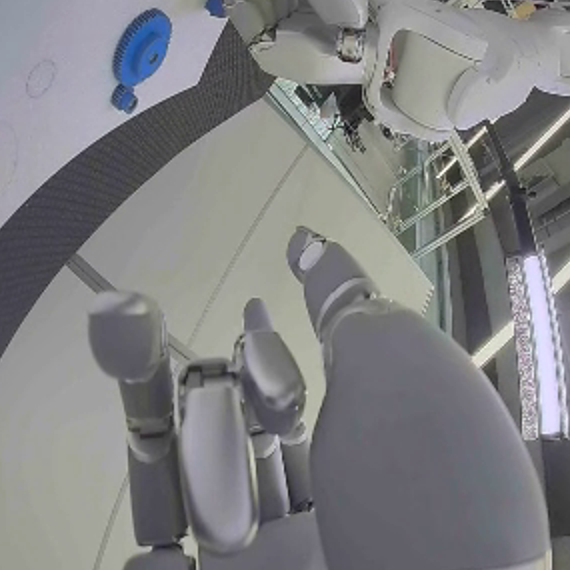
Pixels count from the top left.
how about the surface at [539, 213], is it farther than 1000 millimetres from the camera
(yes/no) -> Yes.
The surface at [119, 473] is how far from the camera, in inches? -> Approximately 35.0 inches.
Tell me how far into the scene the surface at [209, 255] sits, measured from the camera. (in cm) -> Approximately 119.3 centimetres.
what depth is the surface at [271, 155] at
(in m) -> Approximately 1.282 metres.
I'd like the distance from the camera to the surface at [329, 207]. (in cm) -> Approximately 132.3 centimetres.
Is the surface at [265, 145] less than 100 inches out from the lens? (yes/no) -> Yes.
